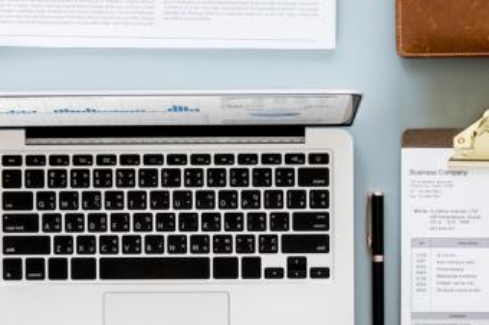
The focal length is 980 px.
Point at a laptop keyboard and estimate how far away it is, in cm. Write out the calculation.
Position in the image: (167, 214)
Edge pixels: (0, 220), (331, 214)
Size in the image = √((331 - 0)² + (220 - 214)²) = 331 px
True size ≈ 27.3 cm
Depth = focal length · true size / size in the image = 980 · 27.3 / 331 = 80.8 cm
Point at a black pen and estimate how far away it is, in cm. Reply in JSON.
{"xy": [377, 265], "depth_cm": 82.4}
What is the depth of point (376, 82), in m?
0.837
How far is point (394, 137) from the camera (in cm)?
83.5
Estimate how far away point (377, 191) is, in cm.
83.2
